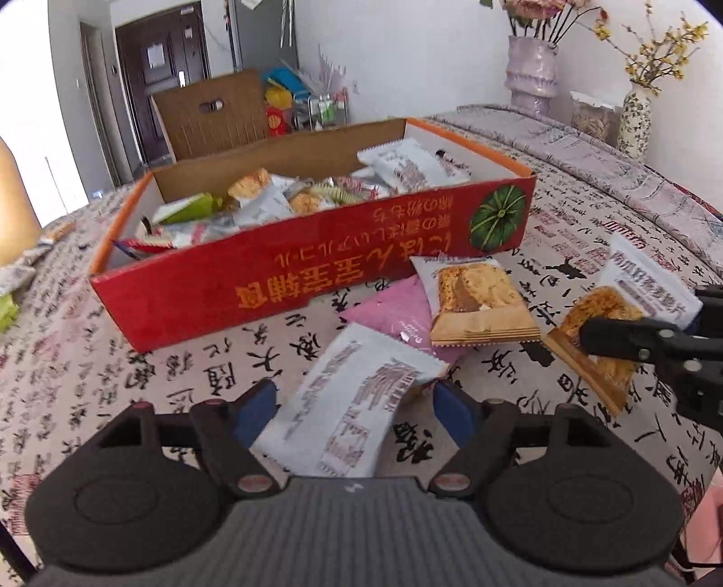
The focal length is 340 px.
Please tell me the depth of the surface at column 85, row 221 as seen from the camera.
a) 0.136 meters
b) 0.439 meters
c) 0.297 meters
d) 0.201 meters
b
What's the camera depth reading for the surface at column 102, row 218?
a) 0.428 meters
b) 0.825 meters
a
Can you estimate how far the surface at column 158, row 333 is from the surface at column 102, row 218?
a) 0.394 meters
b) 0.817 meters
a
